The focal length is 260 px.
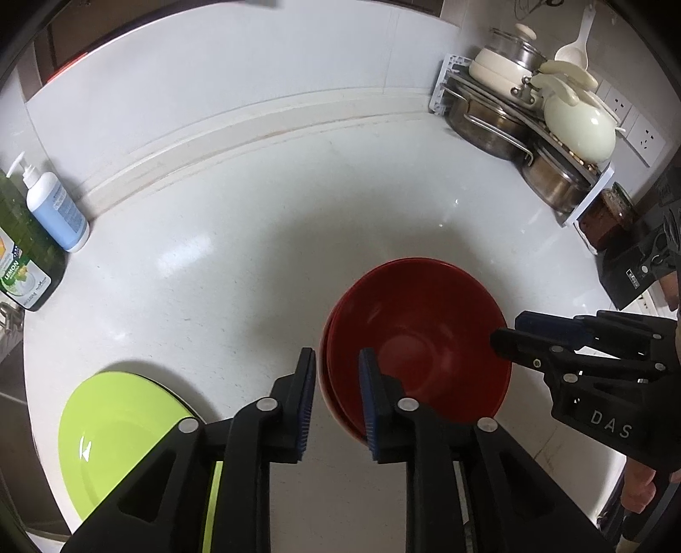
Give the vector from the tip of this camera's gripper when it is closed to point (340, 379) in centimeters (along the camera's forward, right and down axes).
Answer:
(0.9, 0.2, 1.6)

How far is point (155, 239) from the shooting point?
25.8cm

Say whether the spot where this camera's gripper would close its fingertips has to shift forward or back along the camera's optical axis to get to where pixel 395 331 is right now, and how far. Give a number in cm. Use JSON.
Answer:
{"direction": "forward", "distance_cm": 5.6}

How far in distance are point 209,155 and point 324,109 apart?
0.688 feet

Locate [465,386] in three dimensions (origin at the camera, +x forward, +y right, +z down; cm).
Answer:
(15.7, 8.9, 6.8)

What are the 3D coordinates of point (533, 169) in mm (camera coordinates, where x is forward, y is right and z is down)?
(368, 389, -235)

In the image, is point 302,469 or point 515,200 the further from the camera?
point 515,200

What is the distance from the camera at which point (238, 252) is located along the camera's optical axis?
10.16 inches

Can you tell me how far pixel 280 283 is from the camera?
0.803 feet

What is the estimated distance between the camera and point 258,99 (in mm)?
313

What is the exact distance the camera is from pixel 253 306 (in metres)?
0.232

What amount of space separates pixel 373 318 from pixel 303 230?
0.146m

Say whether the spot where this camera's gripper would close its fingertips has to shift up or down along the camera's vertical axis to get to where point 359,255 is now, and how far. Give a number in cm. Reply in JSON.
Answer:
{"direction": "up", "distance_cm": 6.8}

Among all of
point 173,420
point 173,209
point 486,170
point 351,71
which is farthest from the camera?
point 486,170

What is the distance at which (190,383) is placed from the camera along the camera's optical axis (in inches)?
7.53

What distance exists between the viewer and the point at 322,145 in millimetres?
364

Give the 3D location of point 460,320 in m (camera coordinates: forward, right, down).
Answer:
(0.172, 0.088, 0.023)

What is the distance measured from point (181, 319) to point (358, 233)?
206mm

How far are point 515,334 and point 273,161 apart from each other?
356 millimetres

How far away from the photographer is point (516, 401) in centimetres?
20.3

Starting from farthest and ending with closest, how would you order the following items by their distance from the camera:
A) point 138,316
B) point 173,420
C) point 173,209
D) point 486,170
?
1. point 486,170
2. point 173,209
3. point 138,316
4. point 173,420

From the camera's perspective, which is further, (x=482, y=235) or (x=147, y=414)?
(x=482, y=235)

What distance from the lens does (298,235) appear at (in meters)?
0.274

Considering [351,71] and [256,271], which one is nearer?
[256,271]

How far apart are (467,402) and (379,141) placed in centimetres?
40.2

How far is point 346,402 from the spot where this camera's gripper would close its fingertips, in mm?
29

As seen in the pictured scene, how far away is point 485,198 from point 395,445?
1.316 feet
